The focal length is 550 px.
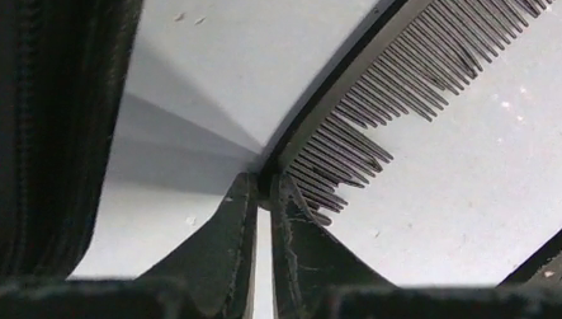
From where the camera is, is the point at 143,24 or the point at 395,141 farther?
the point at 395,141

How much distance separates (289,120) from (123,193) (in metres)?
0.048

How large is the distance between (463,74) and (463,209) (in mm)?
54

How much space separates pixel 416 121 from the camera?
0.509 ft

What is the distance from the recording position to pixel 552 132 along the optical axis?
173 millimetres

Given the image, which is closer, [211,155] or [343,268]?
[343,268]

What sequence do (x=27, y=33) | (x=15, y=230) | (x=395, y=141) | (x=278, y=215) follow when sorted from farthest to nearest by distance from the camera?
(x=395, y=141) → (x=278, y=215) → (x=15, y=230) → (x=27, y=33)

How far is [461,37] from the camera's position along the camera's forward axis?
0.463 ft

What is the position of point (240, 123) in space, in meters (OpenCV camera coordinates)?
(-0.010, -0.009, 0.141)

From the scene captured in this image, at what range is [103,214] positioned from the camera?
0.148m

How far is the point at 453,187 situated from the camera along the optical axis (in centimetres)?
17.6

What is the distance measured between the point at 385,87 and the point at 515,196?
0.074 metres

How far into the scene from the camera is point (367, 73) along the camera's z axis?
0.458ft

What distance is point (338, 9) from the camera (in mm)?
128

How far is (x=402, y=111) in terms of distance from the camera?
0.497 ft

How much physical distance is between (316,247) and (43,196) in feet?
0.148

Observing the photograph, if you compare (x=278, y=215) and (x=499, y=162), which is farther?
(x=499, y=162)

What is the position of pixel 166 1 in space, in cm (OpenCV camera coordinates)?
(-2.5, -3.4, 11.6)

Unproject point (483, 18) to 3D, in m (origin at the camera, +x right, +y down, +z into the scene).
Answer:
(0.052, -0.036, 0.139)

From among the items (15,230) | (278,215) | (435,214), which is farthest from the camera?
(435,214)

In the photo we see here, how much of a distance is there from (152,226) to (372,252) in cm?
7.4

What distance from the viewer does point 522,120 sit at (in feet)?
0.543
